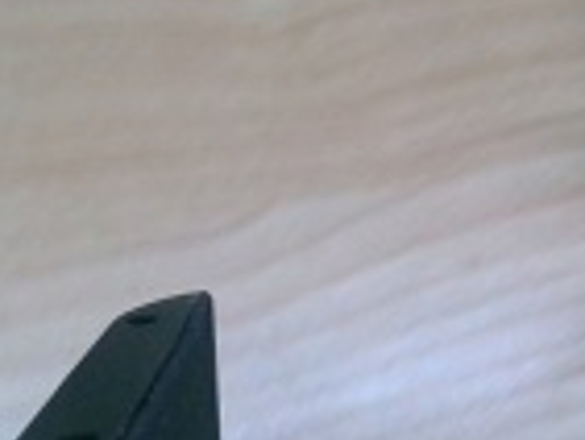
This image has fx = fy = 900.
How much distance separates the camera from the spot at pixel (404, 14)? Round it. 22 cm
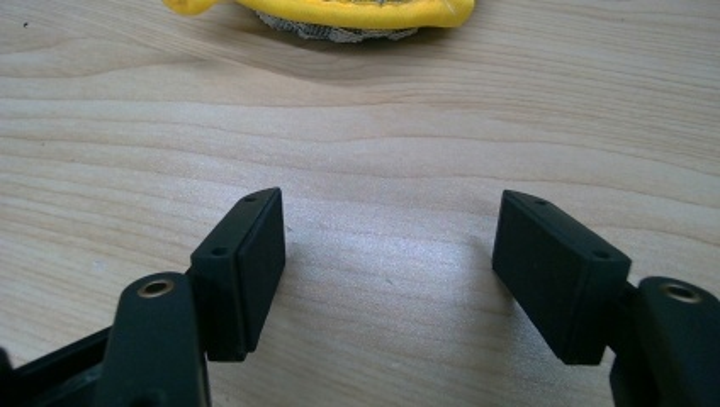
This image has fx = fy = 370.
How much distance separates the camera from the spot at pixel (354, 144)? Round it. 13 cm
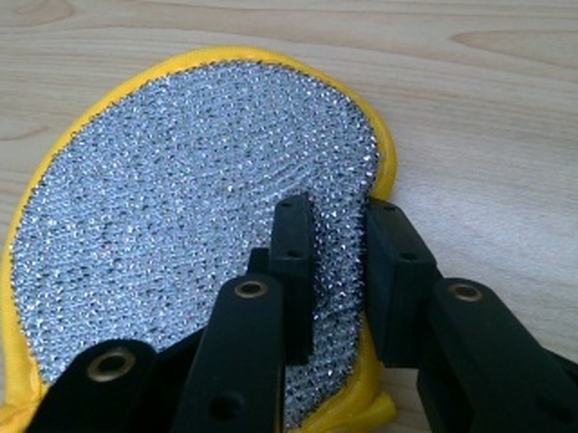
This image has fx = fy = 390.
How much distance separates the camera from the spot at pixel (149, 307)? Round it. 10 cm
